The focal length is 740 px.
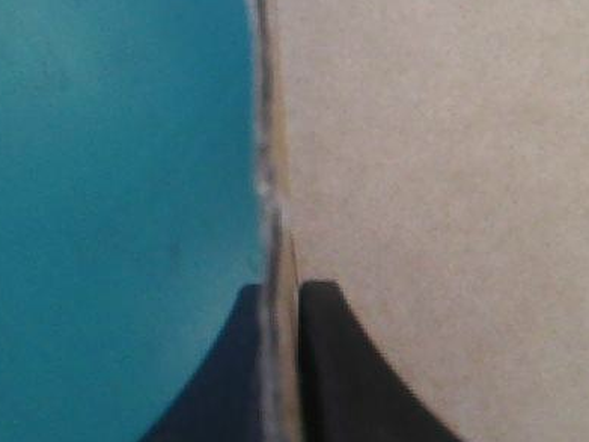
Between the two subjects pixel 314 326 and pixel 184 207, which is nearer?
pixel 314 326

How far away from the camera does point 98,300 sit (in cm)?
30.2

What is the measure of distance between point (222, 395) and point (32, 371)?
0.26 meters

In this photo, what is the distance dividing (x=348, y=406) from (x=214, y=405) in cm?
1.5

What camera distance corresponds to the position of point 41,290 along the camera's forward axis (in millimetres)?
308

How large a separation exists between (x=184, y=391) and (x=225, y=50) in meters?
0.19

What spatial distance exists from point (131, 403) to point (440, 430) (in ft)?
0.81

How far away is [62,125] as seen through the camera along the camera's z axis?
0.29 metres

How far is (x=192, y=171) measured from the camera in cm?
27.8

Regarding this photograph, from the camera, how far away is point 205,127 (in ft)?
0.89

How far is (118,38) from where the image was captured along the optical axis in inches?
10.71

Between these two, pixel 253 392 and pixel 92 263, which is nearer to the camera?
pixel 253 392

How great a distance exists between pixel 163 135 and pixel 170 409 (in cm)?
20.4

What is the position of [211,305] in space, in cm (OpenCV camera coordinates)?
(-3.2, 3.2, 28.9)

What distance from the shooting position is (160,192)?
28.4 centimetres

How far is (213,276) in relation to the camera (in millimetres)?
286

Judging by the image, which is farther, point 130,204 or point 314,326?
point 130,204

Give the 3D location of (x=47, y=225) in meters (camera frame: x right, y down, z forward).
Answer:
(-0.099, 0.002, 0.300)

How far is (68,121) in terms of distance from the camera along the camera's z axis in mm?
286

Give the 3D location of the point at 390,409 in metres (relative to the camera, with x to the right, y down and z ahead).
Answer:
(0.010, 0.020, 0.083)
